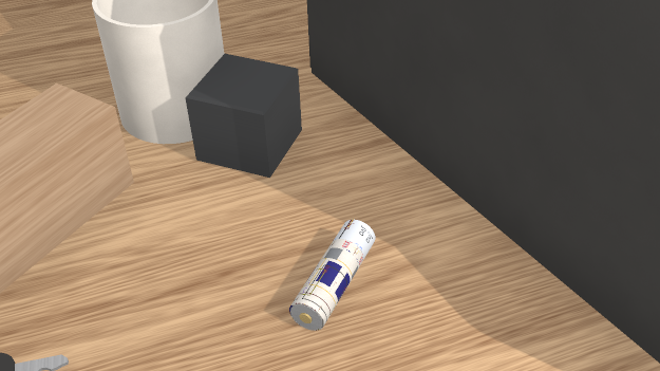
From the camera, how far is the battery at 332,275?
1) 44.1 cm
2) 61.9 cm
3) 31.4 cm

1

What's the distance from my viewpoint to the block at 21,186?
1) 22.2 cm
2) 45.1 cm

2

Checking: how far is point 200,116 from the battery at 332,275?
1) 3.8 cm
2) 29.2 cm
3) 7.4 cm
4) 14.8 cm

4

What's the depth to the cube at 245,114?
1) 71.2 cm
2) 50.2 cm

2

distance camera the mug at 157,51
1) 104.5 cm
2) 12.4 cm
3) 25.2 cm
4) 51.3 cm

4

What's the distance to point 307,87 from the camera position?
1) 61.0 cm
2) 129.2 cm

1

hey which is further back, point 175,34 or point 306,79
1) point 306,79
2) point 175,34

1

